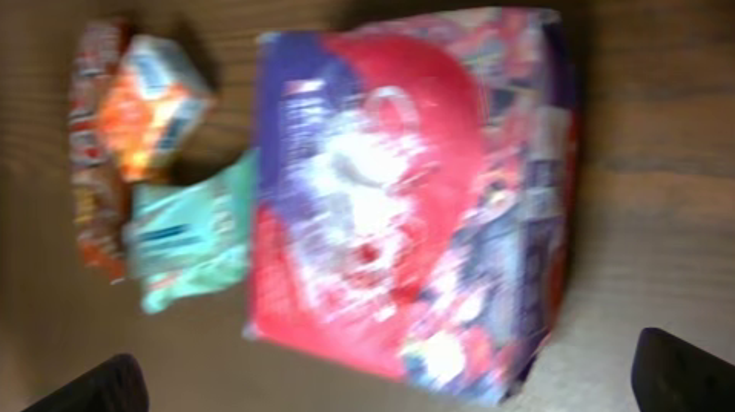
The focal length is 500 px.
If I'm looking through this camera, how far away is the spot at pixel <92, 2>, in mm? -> 358 millimetres, roughly.
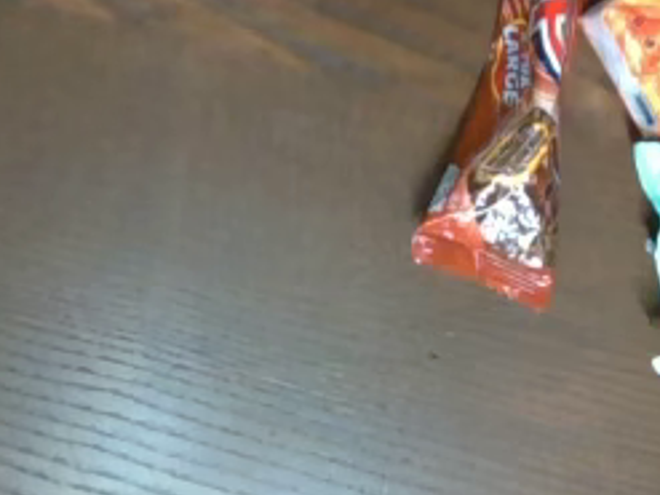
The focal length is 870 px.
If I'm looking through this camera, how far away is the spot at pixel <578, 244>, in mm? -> 325 millimetres, roughly.
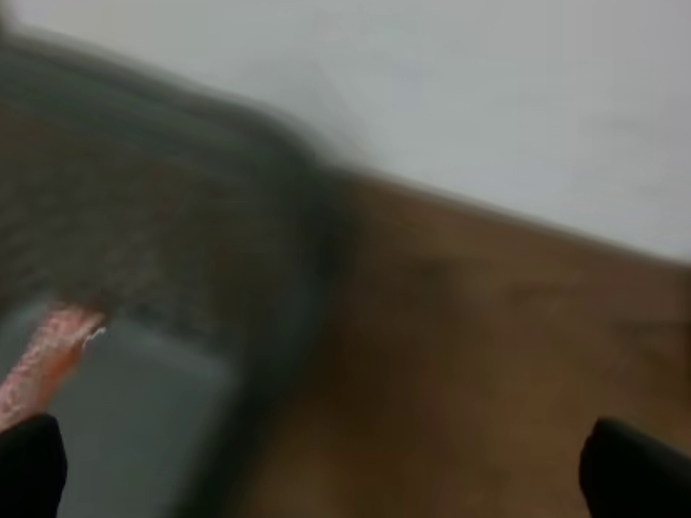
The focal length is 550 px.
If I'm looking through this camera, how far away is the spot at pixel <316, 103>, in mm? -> 554 millimetres, roughly.
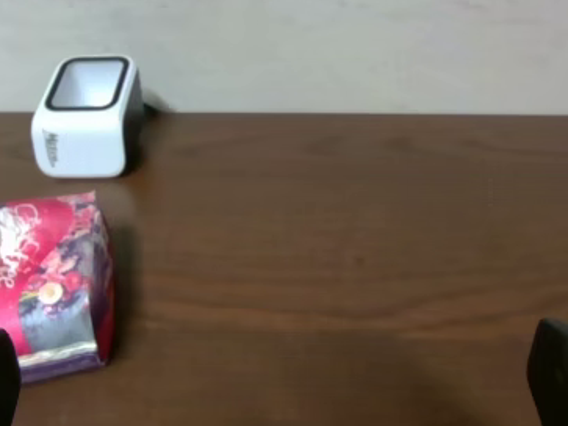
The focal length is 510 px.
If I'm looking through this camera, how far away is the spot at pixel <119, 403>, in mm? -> 281 millimetres, roughly.
